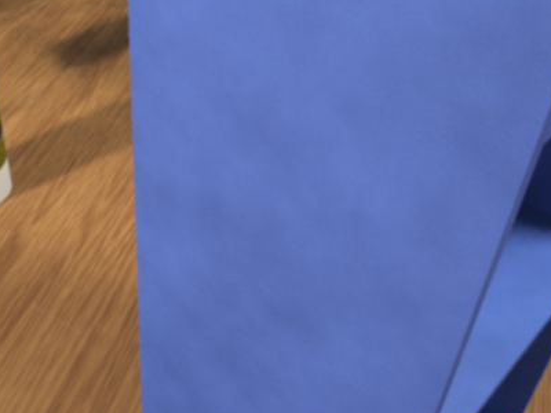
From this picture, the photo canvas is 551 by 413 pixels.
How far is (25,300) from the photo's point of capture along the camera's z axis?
2.372 ft

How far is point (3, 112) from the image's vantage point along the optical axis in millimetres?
944

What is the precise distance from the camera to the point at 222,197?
1.088 feet

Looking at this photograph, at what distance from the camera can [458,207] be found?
0.260 metres

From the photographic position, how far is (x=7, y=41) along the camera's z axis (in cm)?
106.8
